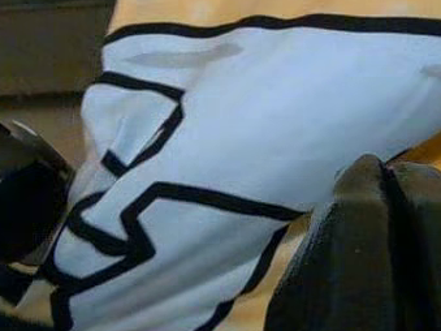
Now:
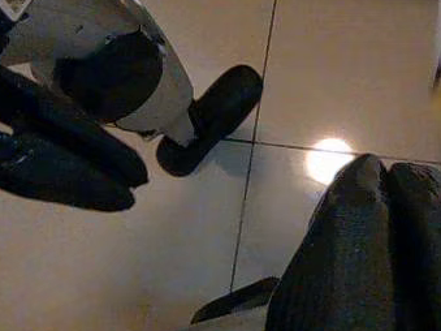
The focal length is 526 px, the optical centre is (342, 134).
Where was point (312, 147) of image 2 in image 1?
hidden
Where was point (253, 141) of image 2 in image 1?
hidden
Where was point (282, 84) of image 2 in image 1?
hidden
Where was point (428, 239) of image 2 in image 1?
on the gripper
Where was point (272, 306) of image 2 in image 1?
on the gripper
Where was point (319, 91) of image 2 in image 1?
hidden
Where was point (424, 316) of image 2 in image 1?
on the gripper
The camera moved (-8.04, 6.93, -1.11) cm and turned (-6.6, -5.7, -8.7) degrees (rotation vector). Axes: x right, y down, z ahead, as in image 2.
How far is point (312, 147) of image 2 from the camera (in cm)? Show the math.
Match in image 1: hidden, so can't triangulate
Depth ~ 73.3 cm
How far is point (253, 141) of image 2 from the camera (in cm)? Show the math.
Match in image 1: hidden, so can't triangulate
Depth ~ 74.1 cm
